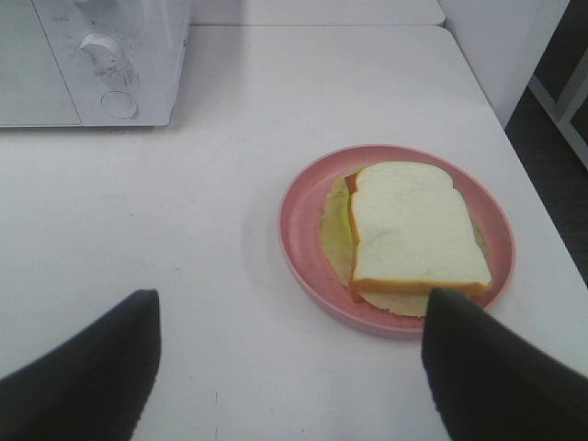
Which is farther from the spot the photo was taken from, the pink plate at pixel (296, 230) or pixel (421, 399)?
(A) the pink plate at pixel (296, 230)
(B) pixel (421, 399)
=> (A)
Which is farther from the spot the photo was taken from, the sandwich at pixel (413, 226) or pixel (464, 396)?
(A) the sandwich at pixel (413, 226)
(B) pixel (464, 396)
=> (A)
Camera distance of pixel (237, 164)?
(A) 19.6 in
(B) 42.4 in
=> (A)
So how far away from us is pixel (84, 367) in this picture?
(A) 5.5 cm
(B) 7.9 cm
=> (B)
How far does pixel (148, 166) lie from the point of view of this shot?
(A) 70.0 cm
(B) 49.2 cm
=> (B)
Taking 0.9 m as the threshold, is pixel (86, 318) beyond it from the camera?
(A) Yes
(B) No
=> (B)
